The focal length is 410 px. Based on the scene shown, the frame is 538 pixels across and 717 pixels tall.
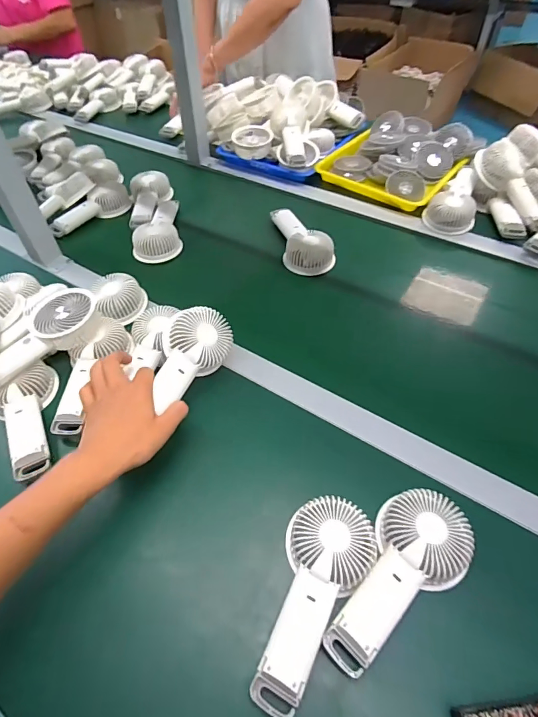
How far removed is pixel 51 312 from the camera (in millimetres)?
547

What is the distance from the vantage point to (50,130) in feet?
3.169

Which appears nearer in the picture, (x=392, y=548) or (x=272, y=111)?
(x=392, y=548)

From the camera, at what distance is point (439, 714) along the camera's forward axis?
0.362m

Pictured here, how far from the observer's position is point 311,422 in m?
0.536

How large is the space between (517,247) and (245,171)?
56.2 centimetres

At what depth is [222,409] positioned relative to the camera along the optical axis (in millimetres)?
541

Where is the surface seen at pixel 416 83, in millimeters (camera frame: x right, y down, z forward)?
(749, -1402, 2042)

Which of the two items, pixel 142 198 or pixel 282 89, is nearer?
pixel 142 198

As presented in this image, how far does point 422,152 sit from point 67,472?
2.915 ft

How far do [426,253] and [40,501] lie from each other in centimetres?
72.9

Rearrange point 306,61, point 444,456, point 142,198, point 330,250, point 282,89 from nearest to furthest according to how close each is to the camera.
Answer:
point 444,456 → point 330,250 → point 142,198 → point 282,89 → point 306,61

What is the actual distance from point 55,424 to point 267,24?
98.7 centimetres

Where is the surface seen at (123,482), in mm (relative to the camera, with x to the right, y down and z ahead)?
(-175, 147, 490)

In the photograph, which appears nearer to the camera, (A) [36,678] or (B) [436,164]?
(A) [36,678]

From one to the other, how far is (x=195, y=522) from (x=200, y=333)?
0.751 feet

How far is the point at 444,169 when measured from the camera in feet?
2.805

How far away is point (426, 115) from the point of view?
2.108 metres

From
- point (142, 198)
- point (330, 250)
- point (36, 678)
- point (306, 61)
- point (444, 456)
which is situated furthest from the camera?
point (306, 61)

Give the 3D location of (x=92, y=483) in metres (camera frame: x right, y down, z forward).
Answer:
(-0.164, 0.115, 0.380)

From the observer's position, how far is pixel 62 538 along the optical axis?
0.441 meters

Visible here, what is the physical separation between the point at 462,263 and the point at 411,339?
6.80 inches

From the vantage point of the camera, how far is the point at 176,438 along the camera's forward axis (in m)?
0.524
